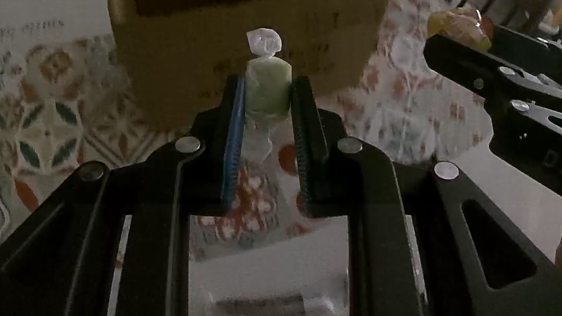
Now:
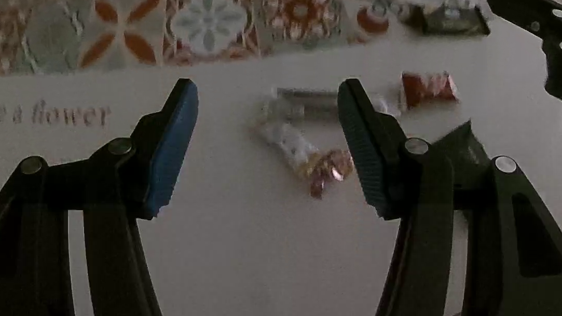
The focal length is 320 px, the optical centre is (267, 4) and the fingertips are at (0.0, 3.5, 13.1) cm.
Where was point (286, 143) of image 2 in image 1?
out of view
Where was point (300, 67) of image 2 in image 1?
[237, 270]
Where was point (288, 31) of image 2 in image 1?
[220, 230]
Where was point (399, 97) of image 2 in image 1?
[345, 287]
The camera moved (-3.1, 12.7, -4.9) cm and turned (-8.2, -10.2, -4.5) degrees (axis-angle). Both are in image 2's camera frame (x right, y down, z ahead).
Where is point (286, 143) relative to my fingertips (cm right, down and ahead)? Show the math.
In image 1: out of view, so can't triangulate
Depth ≈ 21.7 cm
Right of the camera ≈ 1.3 cm
Down from the camera ≈ 10.1 cm
Offset = (right, down, depth) - fingertips = (1.3, 10.1, 21.7) - (0.0, 3.5, 13.1) = (1.3, 6.6, 8.6) cm
If I closed now, would that point be between the fingertips? no
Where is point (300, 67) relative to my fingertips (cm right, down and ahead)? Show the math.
In image 1: (237, 270)
Lens distortion: too large to triangulate
Depth ≈ 26.8 cm
Right of the camera = (x - centre x) · depth / focal length = (300 - 267) · 26.8 / 320 = 2.8 cm
Down from the camera = (y - centre y) · depth / focal length = (67 - 4) · 26.8 / 320 = 5.3 cm
Offset = (right, down, depth) - fingertips = (2.8, 5.3, 26.8) - (0.0, 3.5, 13.1) = (2.8, 1.8, 13.7) cm
If I closed now, would that point be between the fingertips? no
